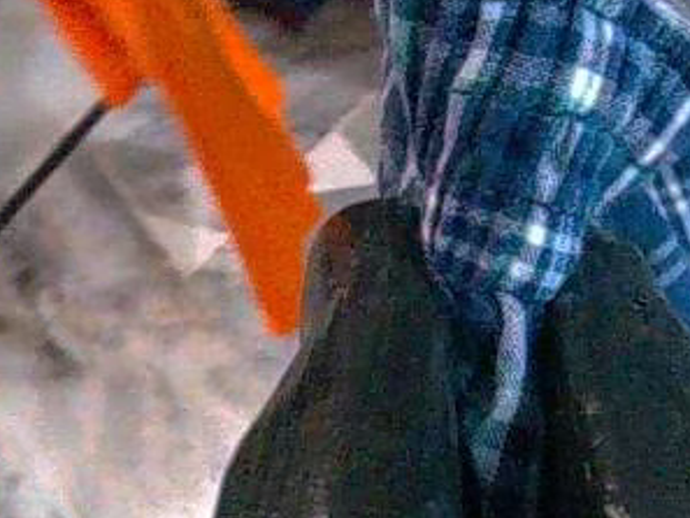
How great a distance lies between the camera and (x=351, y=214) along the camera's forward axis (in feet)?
0.26

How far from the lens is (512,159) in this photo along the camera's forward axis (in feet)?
0.22

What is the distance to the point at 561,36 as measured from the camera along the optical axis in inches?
2.58

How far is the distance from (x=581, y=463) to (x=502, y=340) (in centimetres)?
1.2

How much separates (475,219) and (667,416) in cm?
2.0

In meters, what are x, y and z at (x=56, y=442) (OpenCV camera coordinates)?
(-0.280, 0.178, 0.948)

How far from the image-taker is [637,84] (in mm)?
73

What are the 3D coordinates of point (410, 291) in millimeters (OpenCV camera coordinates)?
(5, 2, 68)

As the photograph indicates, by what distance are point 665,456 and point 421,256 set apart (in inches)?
0.91

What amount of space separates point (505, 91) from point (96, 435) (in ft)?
3.04

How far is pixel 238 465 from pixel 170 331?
0.93 metres

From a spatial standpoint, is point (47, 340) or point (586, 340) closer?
point (586, 340)

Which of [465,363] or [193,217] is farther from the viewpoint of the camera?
[193,217]

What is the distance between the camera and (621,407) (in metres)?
0.06

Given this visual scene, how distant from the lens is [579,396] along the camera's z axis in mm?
63

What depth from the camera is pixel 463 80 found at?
69 millimetres

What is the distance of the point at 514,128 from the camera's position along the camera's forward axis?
68 millimetres

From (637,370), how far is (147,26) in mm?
501

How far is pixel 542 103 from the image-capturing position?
67 millimetres

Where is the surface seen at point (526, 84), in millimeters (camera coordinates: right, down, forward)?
(13, -13, 67)
